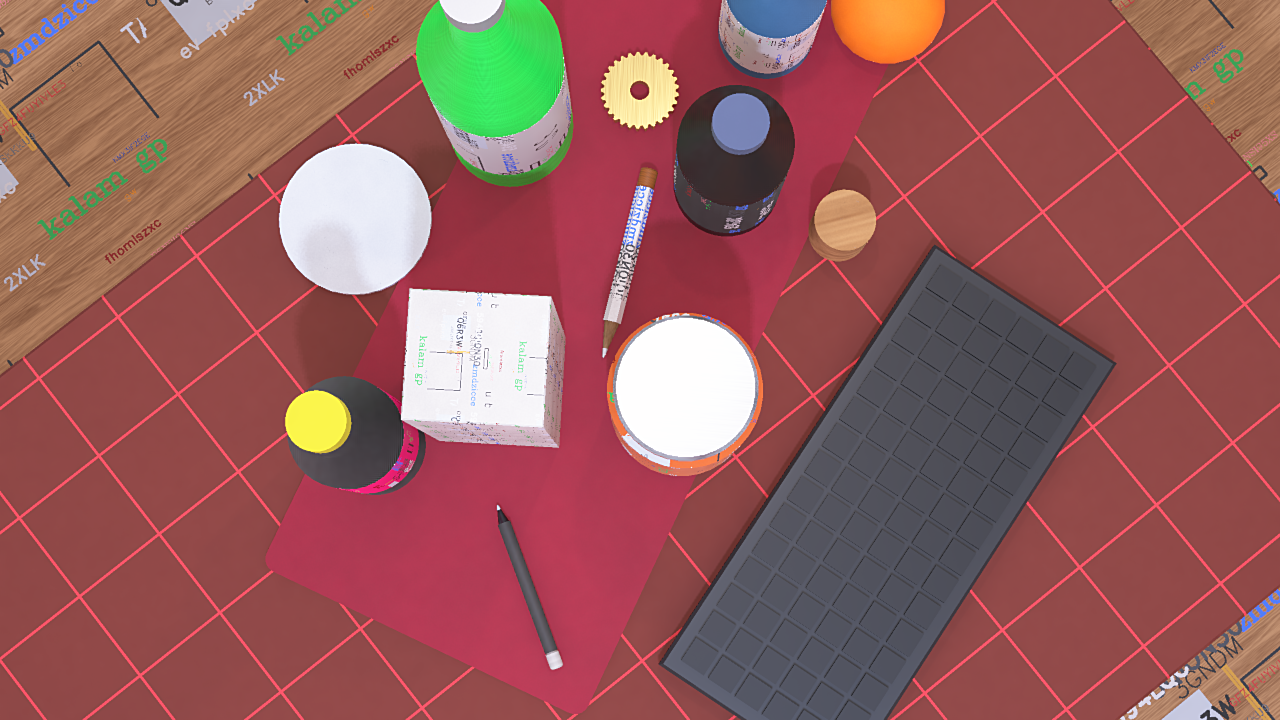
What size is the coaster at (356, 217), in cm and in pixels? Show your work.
Real size ~ 9.1 cm
Edge pixels: (302, 272), (408, 166)
Apparent size = sqrt((408 - 302)**2 + (272 - 166)**2) = 150 px
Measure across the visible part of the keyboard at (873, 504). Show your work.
Real size ~ 12.9 cm
Edge pixels: (796, 454), (979, 574)
Apparent size = sqrt((979 - 796)**2 + (574 - 454)**2) = 219 px
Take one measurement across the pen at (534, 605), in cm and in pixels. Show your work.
Real size ~ 10.3 cm
Edge pixels: (497, 505), (557, 667)
Apparent size = sqrt((557 - 497)**2 + (667 - 505)**2) = 173 px
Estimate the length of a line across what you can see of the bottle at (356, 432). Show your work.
Real size ~ 5.7 cm
Edge pixels: (330, 486), (378, 388)
Apparent size = sqrt((378 - 330)**2 + (486 - 388)**2) = 109 px
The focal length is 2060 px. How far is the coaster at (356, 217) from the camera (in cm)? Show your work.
Distance from the camera = focal length * real size / apparent size = 2060 * 9.1 / 150 = 125.0 cm
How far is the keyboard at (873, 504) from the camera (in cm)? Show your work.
Distance from the camera = focal length * real size / apparent size = 2060 * 12.9 / 219 = 121.3 cm
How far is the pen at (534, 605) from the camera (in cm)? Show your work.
Distance from the camera = focal length * real size / apparent size = 2060 * 10.3 / 173 = 122.6 cm
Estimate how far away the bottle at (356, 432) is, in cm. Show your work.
Distance from the camera = focal length * real size / apparent size = 2060 * 5.7 / 109 = 107.7 cm
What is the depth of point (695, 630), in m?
1.216
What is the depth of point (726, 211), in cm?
115.9
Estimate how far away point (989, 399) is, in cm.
122.6
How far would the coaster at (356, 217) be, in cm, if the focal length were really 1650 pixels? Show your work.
Distance from the camera = focal length * real size / apparent size = 1650 * 9.1 / 150 = 100.1 cm
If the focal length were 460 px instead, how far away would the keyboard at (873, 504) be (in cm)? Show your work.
Distance from the camera = focal length * real size / apparent size = 460 * 12.9 / 219 = 27.1 cm
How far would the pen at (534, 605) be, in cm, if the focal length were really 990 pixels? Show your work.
Distance from the camera = focal length * real size / apparent size = 990 * 10.3 / 173 = 58.9 cm
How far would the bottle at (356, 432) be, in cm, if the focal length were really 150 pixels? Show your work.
Distance from the camera = focal length * real size / apparent size = 150 * 5.7 / 109 = 7.8 cm
